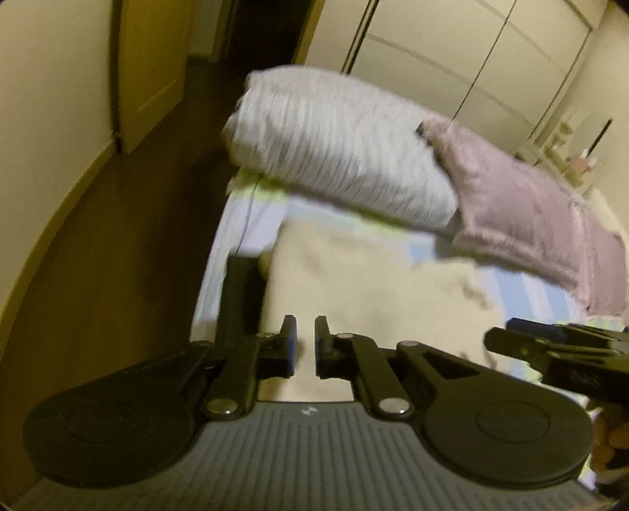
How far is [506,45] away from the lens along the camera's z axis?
1338 mm

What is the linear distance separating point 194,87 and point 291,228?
7.872 ft

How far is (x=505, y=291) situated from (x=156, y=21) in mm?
1831

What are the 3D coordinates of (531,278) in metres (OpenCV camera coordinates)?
(0.699, 0.089, 0.719)

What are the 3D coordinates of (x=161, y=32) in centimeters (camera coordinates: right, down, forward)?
(-78.1, -116.7, 109.6)

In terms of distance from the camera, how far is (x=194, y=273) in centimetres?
103.3

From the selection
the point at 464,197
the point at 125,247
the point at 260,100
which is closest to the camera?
the point at 260,100

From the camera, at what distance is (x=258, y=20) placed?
2285 millimetres

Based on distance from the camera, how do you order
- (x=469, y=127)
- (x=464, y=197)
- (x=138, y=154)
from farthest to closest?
(x=469, y=127) > (x=138, y=154) > (x=464, y=197)

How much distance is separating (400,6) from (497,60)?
2.729 ft

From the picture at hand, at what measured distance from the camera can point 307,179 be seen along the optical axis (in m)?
0.56

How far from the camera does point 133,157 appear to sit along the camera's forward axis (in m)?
1.31

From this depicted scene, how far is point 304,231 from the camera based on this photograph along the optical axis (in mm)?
221

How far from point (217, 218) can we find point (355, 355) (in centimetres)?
122.1

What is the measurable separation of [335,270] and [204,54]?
10.647 feet

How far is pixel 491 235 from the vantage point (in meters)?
0.58

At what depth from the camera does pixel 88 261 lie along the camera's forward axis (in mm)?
899

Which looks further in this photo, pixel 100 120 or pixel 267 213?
pixel 100 120

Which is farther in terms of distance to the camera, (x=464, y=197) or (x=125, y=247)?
(x=125, y=247)

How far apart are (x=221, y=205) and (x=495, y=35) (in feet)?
6.99

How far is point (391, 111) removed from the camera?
0.80m

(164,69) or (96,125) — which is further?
(164,69)

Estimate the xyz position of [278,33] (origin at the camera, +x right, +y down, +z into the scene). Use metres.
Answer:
(-0.300, -2.233, 2.402)
